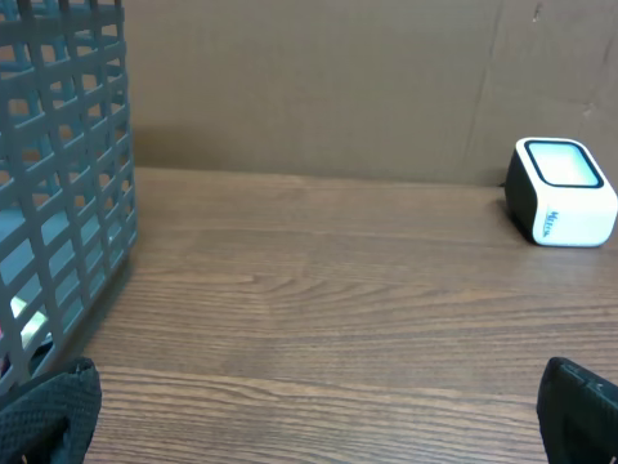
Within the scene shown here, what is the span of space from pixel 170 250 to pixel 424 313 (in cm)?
26.4

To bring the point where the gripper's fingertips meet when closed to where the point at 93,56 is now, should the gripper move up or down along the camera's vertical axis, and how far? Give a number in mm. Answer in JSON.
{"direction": "up", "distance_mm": 143}

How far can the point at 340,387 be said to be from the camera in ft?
0.975

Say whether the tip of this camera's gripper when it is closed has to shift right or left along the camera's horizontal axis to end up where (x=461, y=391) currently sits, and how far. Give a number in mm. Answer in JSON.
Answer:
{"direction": "right", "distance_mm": 109}

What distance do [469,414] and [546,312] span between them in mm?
149

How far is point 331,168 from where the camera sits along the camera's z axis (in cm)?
62.5

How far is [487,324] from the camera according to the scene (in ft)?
1.171

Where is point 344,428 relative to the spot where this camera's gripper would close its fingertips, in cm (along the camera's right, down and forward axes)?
(2.3, 9.3, 17.4)

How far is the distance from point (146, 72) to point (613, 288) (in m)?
0.622

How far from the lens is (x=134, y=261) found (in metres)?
0.425

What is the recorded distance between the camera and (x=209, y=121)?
610mm

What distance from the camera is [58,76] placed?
22.2 cm

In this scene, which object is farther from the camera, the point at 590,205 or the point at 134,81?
the point at 134,81

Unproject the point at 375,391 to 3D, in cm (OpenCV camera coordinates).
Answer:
(4.7, 11.3, 29.5)

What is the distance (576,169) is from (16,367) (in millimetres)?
541

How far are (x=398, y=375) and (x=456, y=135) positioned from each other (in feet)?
1.282

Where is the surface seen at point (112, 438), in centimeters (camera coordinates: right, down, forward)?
(-12.2, 12.8, 25.8)

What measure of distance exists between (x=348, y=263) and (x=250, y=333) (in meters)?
0.135

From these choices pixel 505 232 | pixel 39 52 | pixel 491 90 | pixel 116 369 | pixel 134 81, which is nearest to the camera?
pixel 39 52

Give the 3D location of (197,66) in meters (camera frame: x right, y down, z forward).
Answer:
(-0.153, -0.227, 0.573)

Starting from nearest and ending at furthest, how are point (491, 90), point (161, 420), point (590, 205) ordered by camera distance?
point (161, 420), point (590, 205), point (491, 90)

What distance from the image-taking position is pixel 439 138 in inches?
23.09

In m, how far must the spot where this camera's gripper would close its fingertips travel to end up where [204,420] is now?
0.209

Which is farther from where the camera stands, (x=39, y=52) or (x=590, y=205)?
(x=590, y=205)

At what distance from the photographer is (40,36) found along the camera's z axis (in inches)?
7.95

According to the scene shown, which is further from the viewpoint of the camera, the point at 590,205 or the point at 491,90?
the point at 491,90

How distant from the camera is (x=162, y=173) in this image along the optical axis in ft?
2.022
